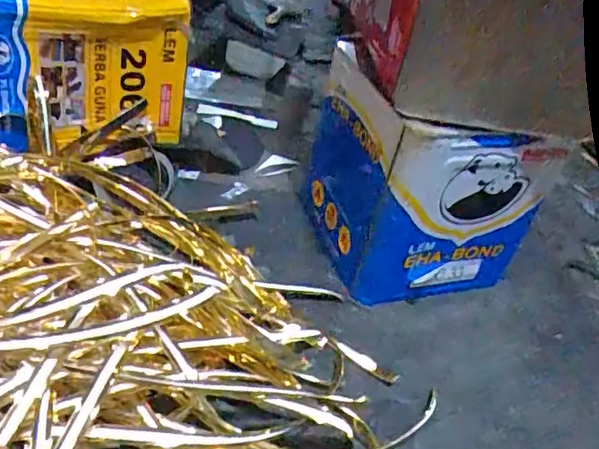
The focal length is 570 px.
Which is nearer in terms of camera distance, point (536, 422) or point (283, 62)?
point (536, 422)

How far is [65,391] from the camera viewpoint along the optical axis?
1.613 feet

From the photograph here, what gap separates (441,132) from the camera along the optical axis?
1.948ft

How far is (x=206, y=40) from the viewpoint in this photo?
142.4cm

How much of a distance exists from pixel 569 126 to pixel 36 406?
23.24 inches

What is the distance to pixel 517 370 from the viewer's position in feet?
2.302

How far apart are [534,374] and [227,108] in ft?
2.201

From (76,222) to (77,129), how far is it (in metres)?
0.233

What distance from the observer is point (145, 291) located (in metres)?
0.606

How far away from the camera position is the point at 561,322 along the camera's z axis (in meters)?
0.772

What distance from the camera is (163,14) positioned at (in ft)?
2.739

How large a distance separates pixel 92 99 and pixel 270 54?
0.480 meters

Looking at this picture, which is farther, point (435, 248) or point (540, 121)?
point (435, 248)

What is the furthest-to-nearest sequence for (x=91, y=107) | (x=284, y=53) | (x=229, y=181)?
(x=284, y=53) → (x=229, y=181) → (x=91, y=107)

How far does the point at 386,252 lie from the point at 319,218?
0.127m

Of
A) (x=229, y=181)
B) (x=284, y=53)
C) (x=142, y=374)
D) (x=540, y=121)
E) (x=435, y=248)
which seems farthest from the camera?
(x=284, y=53)

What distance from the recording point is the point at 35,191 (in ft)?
2.255

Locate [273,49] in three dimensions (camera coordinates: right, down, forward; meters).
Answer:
(-0.052, -0.348, 1.140)

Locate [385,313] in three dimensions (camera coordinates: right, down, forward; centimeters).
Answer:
(10.9, 11.2, 72.7)

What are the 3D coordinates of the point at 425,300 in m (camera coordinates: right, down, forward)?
(0.164, 0.099, 0.745)

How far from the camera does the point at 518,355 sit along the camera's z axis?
71.7 centimetres

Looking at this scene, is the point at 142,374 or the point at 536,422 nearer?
the point at 142,374

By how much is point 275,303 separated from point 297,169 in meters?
0.307
